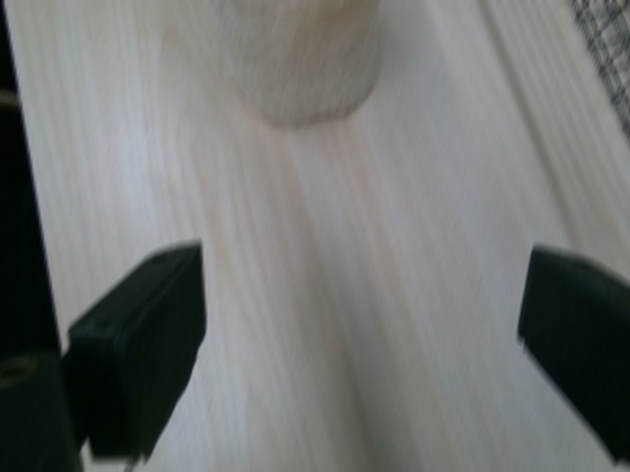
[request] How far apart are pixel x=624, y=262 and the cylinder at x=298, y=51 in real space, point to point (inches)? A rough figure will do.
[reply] 6in
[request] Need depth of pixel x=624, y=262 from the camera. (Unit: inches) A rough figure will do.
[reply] 7in
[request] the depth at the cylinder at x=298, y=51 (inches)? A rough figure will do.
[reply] 5in
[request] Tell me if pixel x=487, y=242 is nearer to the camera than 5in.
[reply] no
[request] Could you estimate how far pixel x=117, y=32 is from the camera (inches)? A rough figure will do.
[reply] 7in
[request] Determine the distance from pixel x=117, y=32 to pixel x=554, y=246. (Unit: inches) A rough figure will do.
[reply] 8in
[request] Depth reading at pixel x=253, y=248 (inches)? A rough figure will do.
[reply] 7in
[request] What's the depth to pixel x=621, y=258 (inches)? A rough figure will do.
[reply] 7in
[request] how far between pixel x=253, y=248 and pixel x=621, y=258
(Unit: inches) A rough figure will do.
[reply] 6in
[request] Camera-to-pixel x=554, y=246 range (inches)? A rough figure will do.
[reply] 7in
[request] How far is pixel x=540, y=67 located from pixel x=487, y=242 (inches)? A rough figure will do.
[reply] 3in
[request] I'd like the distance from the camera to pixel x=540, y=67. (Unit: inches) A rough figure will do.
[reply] 7in
